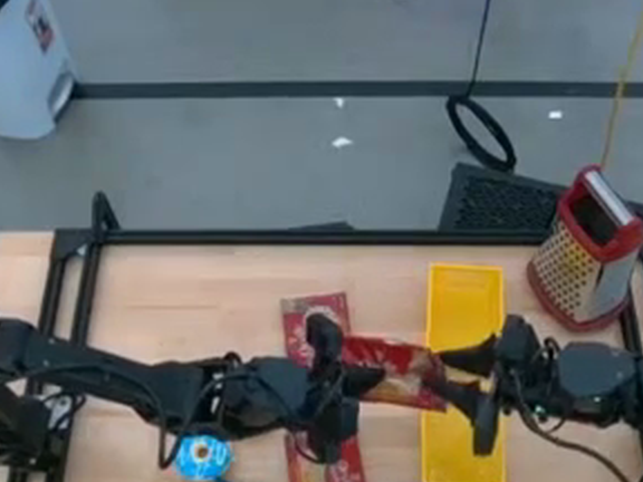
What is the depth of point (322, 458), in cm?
85.8
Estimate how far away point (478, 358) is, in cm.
82.6
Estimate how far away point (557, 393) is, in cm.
76.7
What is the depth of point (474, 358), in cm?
82.7
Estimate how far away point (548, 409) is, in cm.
77.4
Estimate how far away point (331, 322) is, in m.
0.794
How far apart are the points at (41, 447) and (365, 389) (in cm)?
43.0
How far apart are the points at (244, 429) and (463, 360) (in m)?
0.265
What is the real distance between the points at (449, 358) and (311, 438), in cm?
19.5
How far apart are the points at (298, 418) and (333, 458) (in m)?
0.085
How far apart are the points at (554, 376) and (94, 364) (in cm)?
48.3
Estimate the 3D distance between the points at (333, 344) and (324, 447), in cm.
14.0
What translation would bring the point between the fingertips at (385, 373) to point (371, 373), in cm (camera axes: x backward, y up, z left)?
2.5, 0.1, 1.8
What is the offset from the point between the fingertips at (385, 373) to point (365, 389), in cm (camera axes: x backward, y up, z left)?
2.2, -1.8, 2.6
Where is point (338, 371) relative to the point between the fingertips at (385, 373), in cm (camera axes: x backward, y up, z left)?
5.8, 0.5, 5.8
